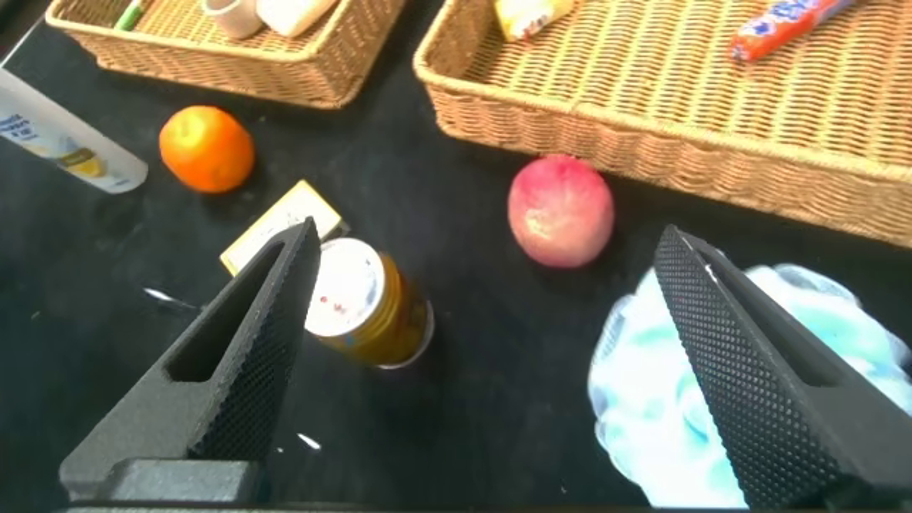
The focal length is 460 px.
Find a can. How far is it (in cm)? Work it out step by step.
Pixel: (368, 314)
Edges: (346, 353), (392, 261)
Size in pixels = √((392 - 346)² + (353 - 261)²) = 103 px
Physical size ≈ 6.0 cm
Distance from the camera = focal length · physical size / size in pixels = 460 · 6.0 / 103 = 26.8 cm
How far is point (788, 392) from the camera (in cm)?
7.8
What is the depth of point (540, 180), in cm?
28.7
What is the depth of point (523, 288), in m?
0.33
